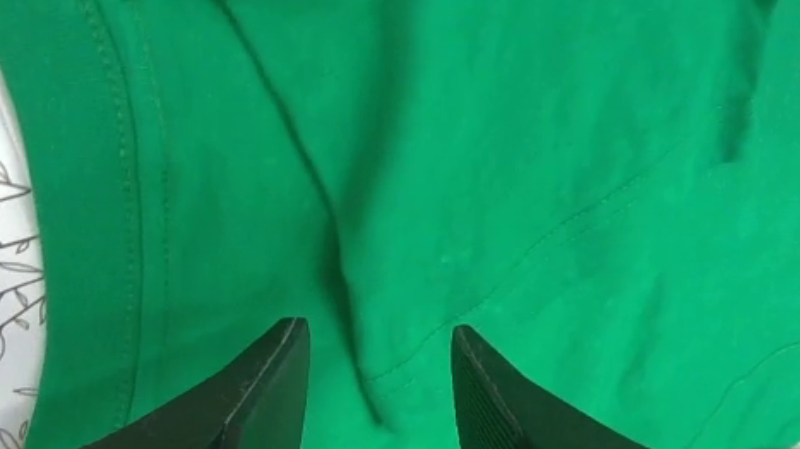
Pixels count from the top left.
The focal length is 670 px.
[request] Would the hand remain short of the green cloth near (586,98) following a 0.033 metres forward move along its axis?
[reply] Yes
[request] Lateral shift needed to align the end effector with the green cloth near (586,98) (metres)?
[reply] Right by 0.061 metres
